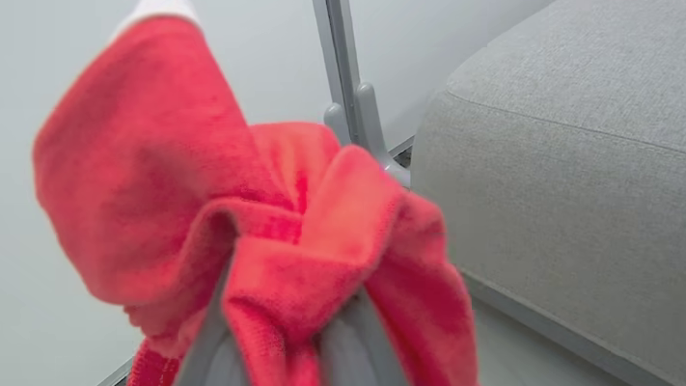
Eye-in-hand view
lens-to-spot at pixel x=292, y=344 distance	72 mm
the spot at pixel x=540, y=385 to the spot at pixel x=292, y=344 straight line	618 mm
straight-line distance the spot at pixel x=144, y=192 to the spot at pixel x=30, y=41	462 mm
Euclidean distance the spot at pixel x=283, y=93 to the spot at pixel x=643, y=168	457 mm
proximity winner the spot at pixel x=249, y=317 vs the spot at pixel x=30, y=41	the spot at pixel x=249, y=317
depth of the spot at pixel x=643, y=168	393 mm
